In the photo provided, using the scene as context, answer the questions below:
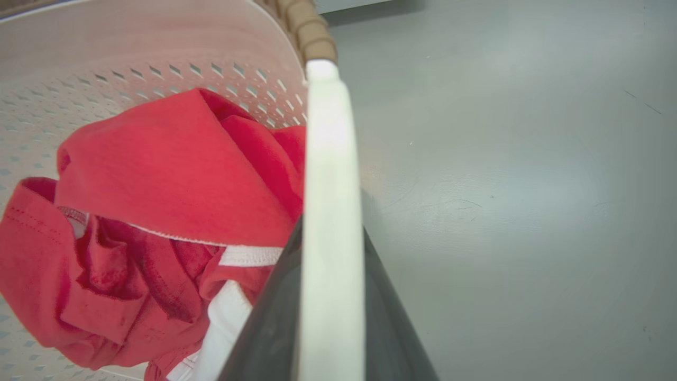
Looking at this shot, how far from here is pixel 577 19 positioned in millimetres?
281
